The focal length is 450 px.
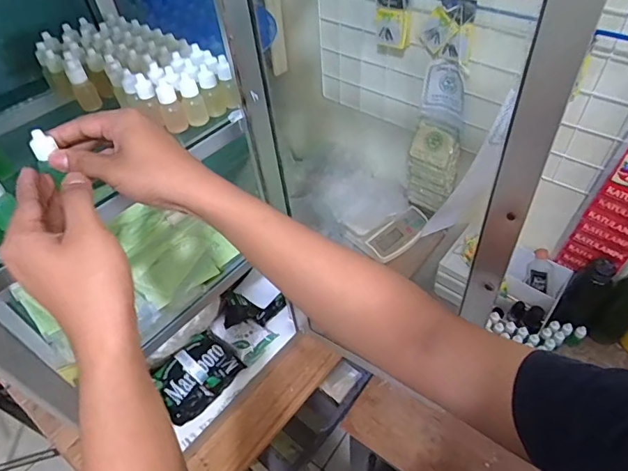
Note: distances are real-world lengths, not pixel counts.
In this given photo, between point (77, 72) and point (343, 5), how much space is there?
1.610 feet

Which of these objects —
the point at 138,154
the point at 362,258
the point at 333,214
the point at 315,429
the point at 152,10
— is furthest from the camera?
the point at 315,429

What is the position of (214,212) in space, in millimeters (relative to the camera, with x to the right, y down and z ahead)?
(-81, -19, 372)

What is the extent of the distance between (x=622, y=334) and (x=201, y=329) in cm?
76.1

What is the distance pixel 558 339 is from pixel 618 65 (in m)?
0.490

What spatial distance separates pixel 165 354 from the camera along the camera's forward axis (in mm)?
712

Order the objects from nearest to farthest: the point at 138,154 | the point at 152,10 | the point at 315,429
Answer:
1. the point at 138,154
2. the point at 152,10
3. the point at 315,429

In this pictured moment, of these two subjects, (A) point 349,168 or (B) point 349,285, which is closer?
(B) point 349,285

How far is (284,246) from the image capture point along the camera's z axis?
376 millimetres

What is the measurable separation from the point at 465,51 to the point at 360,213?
384mm

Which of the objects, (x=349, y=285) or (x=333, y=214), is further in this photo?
(x=333, y=214)

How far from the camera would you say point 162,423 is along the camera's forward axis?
0.322 metres

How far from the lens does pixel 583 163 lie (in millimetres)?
708

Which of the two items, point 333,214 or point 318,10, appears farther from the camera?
point 333,214

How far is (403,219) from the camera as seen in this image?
948 millimetres

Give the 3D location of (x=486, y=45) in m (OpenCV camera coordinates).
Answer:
(0.274, -0.302, 0.698)

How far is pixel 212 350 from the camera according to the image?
0.708 metres

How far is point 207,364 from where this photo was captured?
70.1cm

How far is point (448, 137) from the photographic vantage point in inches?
32.43

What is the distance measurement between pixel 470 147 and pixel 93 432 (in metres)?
0.746

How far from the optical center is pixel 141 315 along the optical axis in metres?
0.580

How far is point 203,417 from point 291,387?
0.489 feet

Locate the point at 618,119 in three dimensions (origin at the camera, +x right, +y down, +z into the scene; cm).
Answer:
(45.4, -17.3, 64.4)
